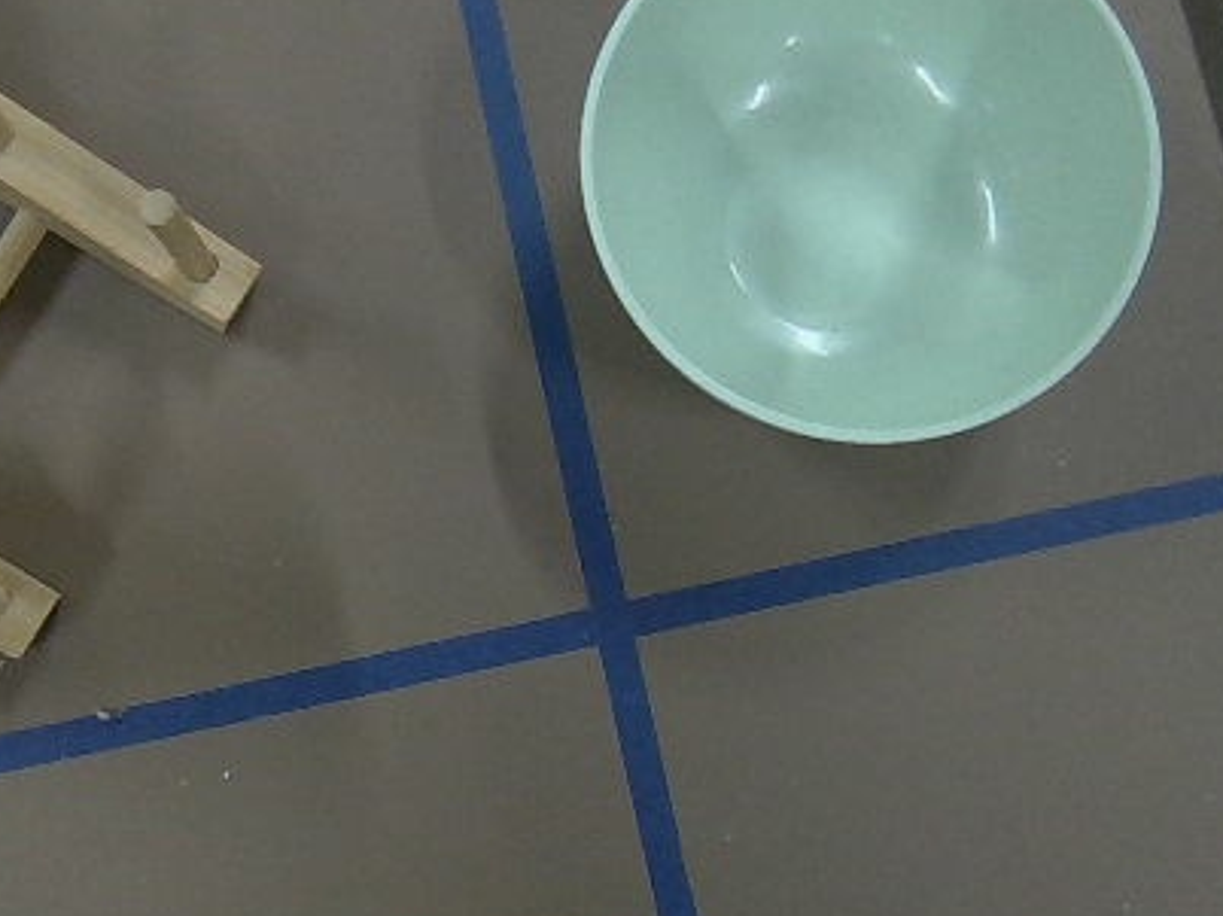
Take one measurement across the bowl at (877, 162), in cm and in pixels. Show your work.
Physical size ≈ 13.3 cm
Edge pixels: (582, 162), (1160, 162)
Size in pixels = 1160 - 582 = 578 px
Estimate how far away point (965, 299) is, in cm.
36.1
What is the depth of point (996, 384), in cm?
33.0
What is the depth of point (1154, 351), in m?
0.380
